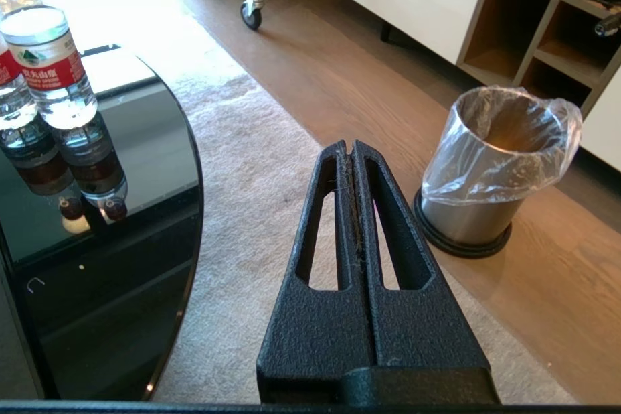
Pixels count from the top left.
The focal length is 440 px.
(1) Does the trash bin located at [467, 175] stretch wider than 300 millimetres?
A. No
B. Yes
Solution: A. No
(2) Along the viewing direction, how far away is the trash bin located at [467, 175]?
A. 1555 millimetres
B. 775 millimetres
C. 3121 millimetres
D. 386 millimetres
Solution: B. 775 millimetres
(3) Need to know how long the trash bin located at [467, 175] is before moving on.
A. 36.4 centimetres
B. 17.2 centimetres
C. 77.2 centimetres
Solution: A. 36.4 centimetres
